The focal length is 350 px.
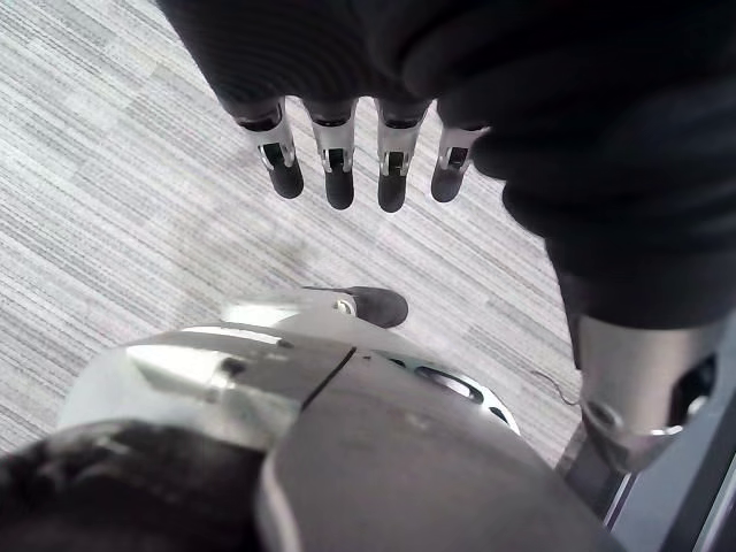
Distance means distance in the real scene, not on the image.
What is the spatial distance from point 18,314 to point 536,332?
79.0 centimetres

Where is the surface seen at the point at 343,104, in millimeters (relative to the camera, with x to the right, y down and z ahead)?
(-11, -55, 104)

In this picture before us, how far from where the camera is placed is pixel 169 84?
53.0 cm

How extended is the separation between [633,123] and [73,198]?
0.68 meters

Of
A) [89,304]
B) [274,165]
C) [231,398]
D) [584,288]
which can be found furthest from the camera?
[89,304]

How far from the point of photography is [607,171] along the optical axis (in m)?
0.05

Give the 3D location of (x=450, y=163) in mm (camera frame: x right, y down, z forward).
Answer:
(32, -56, 157)

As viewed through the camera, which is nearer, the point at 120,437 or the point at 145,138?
the point at 120,437

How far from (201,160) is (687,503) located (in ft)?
2.83

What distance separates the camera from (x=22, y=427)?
48.3 cm

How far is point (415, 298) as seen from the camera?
57.8 cm

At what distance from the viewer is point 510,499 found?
8.9 centimetres

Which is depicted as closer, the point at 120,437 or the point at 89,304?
the point at 120,437

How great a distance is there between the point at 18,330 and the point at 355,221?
1.668ft

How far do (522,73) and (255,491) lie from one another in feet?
0.31

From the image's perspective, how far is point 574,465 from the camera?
589 millimetres

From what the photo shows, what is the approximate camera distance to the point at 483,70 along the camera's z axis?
2.23 inches

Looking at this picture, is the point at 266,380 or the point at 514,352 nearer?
the point at 266,380

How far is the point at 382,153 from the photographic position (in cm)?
15.9

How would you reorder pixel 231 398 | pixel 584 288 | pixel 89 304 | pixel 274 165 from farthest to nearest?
pixel 89 304 → pixel 274 165 → pixel 231 398 → pixel 584 288

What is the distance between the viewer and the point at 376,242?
573 mm

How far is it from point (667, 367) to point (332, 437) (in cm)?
8.0

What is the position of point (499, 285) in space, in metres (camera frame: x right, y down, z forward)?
(0.207, -0.002, 0.597)
